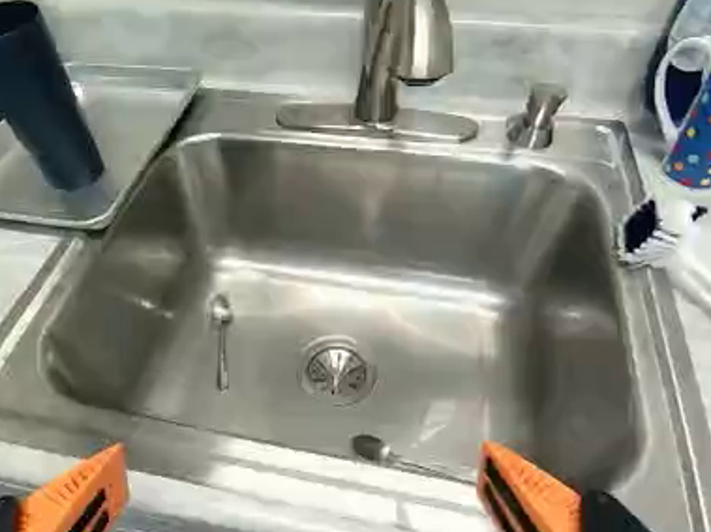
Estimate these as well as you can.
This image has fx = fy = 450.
**Question:** Could you check if the cup seen at 30,90 is closer to the camera than 30 inches?
a) Yes
b) No
**Answer:** a) Yes

**Question:** Can you tell how far the surface at 359,293 is from the camera?
a) 146.9 inches
b) 84.7 inches
c) 48.8 inches
d) 28.1 inches
**Answer:** d) 28.1 inches

**Question:** Which is closer: the surface at 535,398, the drain seen at 336,371?
a) the drain seen at 336,371
b) the surface at 535,398
**Answer:** b) the surface at 535,398

**Question:** Is the surface at 205,21 farther from the camera than the surface at 650,508?
a) Yes
b) No
**Answer:** a) Yes

